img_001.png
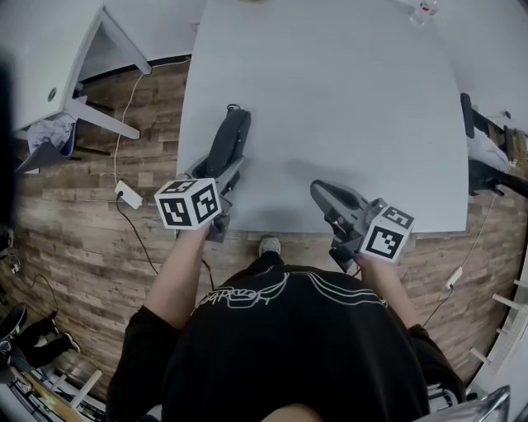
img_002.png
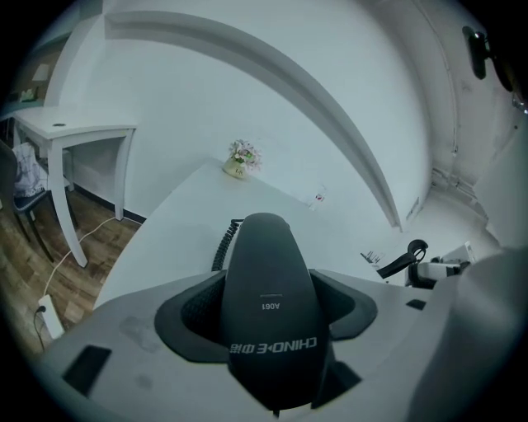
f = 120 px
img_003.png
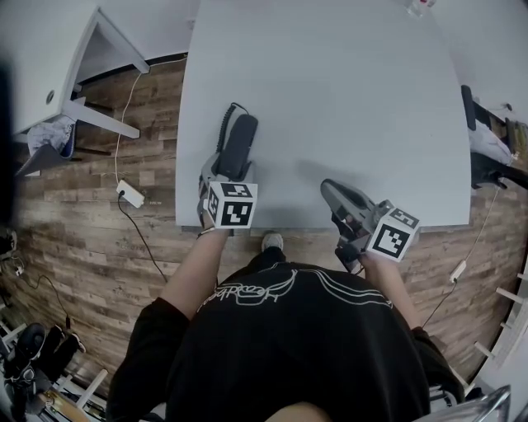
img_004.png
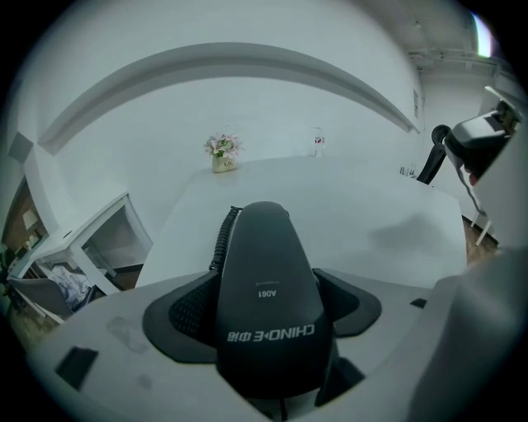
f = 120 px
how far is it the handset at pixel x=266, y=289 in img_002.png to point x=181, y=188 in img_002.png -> Approximately 11.9 in
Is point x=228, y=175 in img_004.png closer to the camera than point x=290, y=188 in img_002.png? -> Yes
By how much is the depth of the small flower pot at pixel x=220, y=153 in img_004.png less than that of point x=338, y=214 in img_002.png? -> 28.7 in
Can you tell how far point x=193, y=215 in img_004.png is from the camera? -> Approximately 9.3 in
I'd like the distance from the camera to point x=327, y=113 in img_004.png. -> Approximately 31.4 in
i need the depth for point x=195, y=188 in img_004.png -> Approximately 15.4 in
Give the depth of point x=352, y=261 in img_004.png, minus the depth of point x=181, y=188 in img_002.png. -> -5.5 in
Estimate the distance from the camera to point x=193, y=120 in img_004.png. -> Approximately 22.4 in
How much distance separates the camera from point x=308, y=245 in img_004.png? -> Approximately 6.2 in
